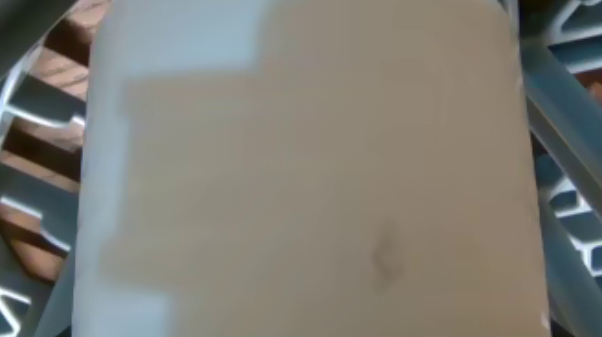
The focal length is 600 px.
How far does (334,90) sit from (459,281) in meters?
0.028

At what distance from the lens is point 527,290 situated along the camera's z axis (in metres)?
0.080

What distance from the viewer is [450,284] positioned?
7.2 cm

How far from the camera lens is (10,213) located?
19.8 centimetres

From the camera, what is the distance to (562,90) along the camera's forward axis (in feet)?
0.440

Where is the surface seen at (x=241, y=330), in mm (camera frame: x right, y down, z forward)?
(-7, 18, 67)

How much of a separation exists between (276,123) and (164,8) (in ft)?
0.081

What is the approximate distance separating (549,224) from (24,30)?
0.148m

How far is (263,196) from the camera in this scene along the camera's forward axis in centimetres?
7.0

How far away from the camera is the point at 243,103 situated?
2.88 inches

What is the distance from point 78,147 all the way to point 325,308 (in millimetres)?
142

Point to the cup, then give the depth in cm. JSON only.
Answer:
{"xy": [305, 193], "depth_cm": 7.0}

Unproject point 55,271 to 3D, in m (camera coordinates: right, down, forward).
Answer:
(-0.088, 0.037, 0.215)

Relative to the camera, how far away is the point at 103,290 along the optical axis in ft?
0.251

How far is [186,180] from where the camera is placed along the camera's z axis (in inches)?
2.87
